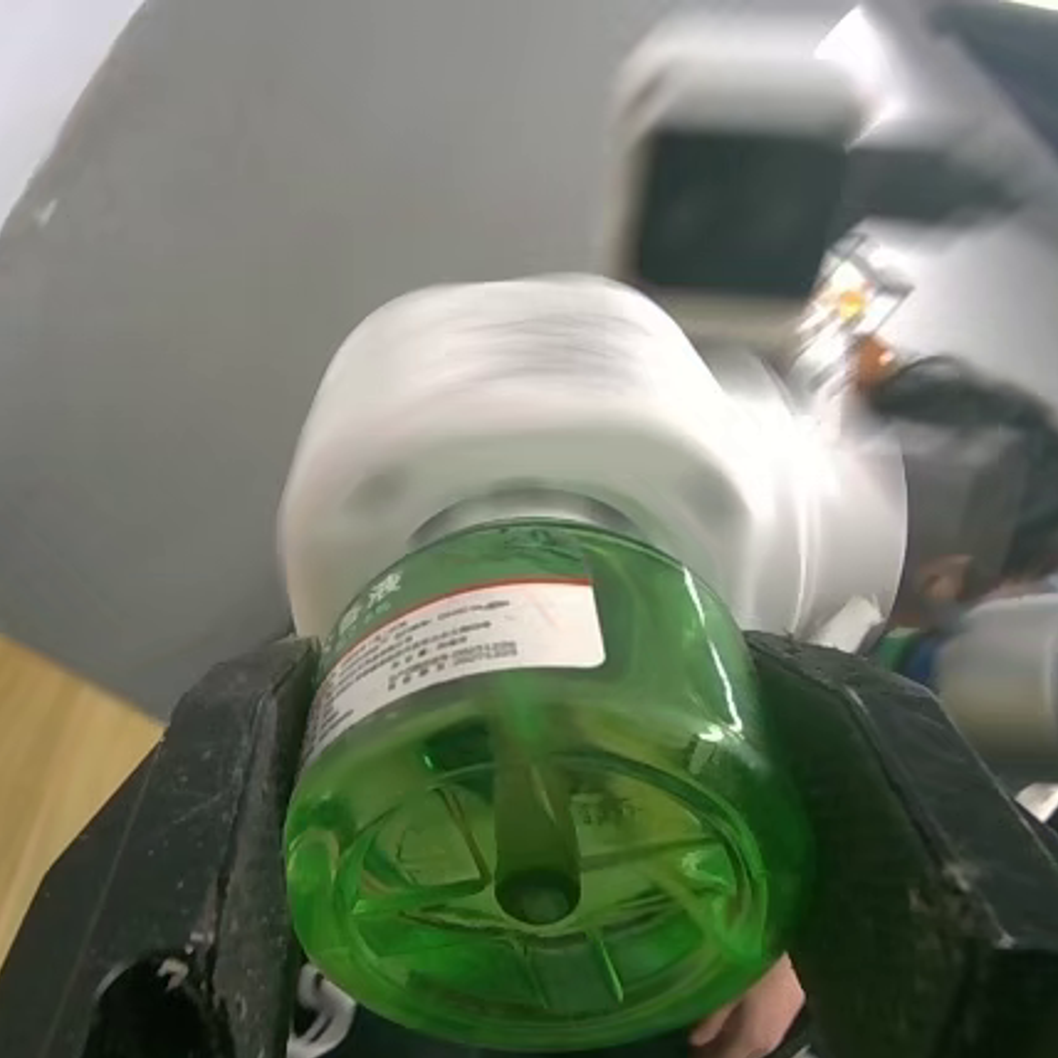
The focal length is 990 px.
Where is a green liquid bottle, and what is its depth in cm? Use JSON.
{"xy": [552, 854], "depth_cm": 7.5}
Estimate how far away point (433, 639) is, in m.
0.077
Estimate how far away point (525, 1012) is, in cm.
8.5
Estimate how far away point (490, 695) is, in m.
0.071
